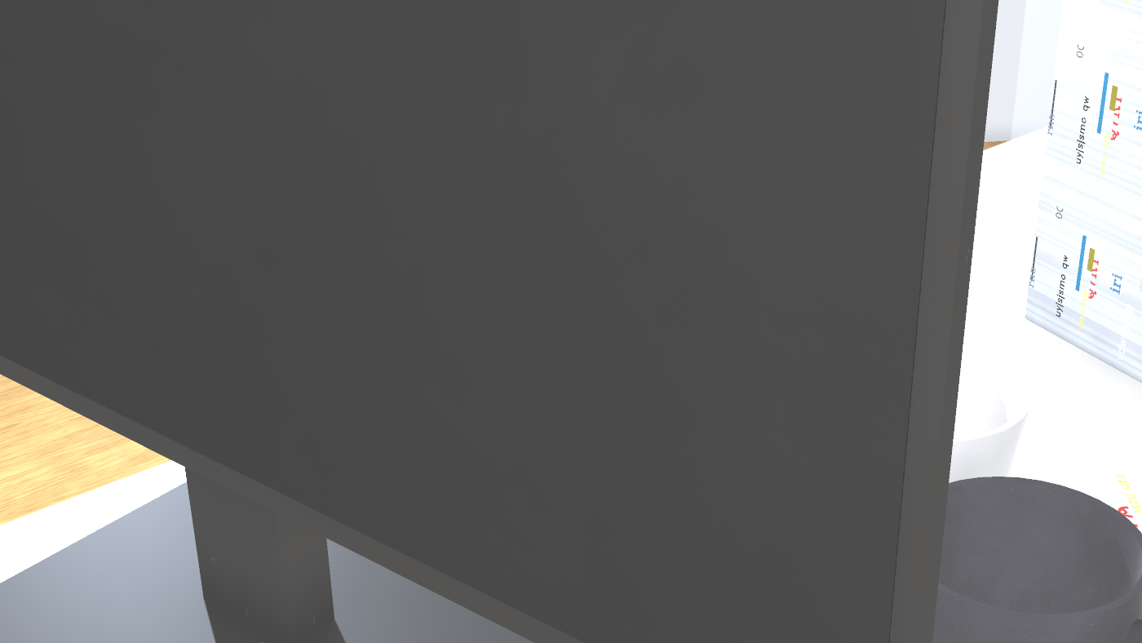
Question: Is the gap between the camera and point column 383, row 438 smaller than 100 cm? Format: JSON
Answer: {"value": true}

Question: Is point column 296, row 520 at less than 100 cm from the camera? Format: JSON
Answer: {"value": true}

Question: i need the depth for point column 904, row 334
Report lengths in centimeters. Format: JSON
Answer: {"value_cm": 41.7}

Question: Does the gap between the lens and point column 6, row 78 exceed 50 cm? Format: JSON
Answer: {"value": true}

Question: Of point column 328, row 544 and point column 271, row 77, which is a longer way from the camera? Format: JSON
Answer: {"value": "point column 328, row 544"}

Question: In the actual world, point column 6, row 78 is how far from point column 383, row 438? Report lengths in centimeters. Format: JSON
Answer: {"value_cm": 21.7}

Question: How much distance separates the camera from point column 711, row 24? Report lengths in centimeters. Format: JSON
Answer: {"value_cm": 42.0}

